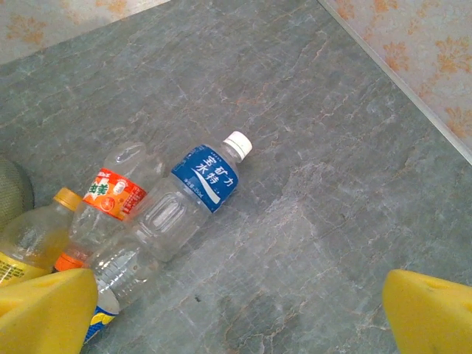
With respect to the fingers, the blue-labelled bottle at (199, 192) is located on the left.
In this image, the depth of the blue-labelled bottle at (199, 192) is roughly 29.4 centimeters.
